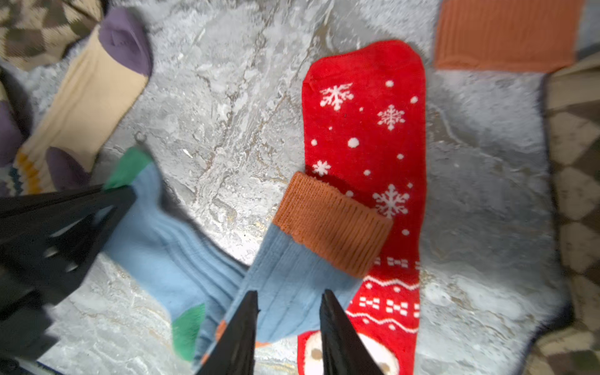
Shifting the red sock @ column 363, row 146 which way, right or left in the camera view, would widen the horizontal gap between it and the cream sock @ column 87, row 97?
right
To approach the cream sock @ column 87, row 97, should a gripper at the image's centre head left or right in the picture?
left
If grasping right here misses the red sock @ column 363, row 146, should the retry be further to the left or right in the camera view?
right
